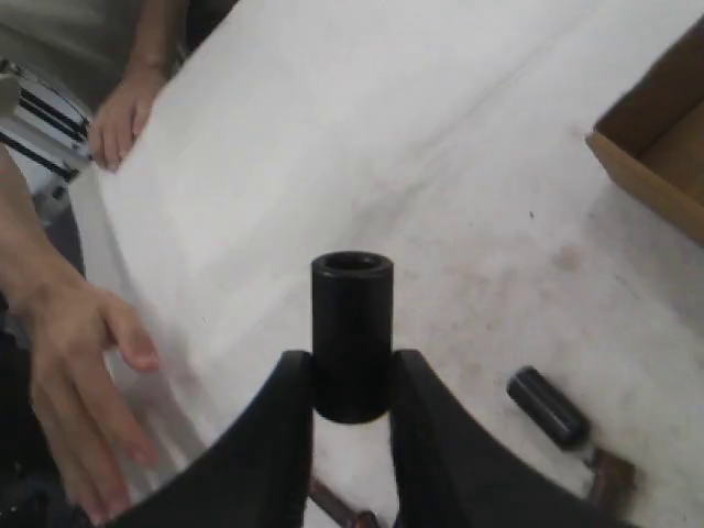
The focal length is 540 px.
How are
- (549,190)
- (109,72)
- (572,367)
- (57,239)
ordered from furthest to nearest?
(109,72), (57,239), (549,190), (572,367)

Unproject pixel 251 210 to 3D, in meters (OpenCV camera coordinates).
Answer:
(-0.086, -0.024, 0.450)

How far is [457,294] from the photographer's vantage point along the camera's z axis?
0.989 feet

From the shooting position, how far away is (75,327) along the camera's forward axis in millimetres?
351

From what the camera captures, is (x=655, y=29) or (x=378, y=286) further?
(x=655, y=29)

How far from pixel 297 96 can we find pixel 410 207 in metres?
0.193

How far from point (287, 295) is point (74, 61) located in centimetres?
57.1

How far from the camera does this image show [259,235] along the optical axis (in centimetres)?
42.9

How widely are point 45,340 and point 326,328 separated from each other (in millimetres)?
315

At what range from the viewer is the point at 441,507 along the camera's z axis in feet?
0.226

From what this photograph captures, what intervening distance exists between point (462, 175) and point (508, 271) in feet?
0.246

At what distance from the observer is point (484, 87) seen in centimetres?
35.7

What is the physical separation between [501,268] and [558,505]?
23.6cm

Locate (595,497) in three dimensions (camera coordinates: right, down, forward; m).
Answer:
(0.095, 0.102, 0.214)

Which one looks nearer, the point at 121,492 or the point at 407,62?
the point at 121,492

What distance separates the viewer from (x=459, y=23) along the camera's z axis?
0.398m

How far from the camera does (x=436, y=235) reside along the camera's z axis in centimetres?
32.7

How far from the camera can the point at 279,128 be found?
477 millimetres

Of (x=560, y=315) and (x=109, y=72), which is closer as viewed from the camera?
(x=560, y=315)

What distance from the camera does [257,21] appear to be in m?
0.590

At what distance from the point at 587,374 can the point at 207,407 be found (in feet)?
0.831

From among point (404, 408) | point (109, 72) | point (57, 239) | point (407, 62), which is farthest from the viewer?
point (109, 72)

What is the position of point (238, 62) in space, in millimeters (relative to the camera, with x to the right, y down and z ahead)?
(-124, -190, 578)
